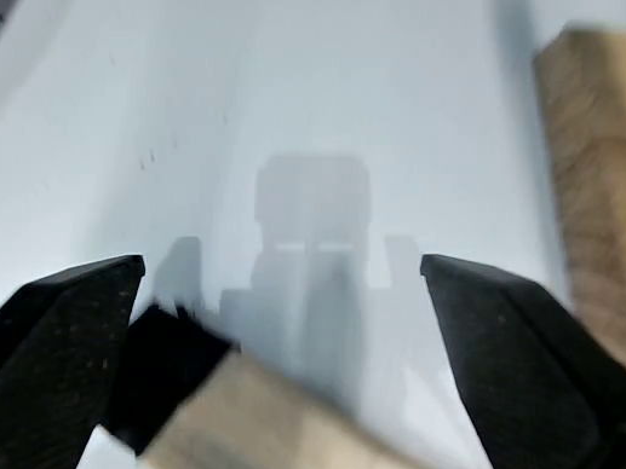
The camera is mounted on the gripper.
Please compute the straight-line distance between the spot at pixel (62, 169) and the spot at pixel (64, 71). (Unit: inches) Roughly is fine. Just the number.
2

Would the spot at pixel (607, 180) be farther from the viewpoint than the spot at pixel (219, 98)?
No.

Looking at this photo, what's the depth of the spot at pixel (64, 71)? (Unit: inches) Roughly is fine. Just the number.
6

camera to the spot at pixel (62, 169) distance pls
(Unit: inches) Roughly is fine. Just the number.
5

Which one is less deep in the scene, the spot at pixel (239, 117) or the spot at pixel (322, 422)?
spot at pixel (322, 422)

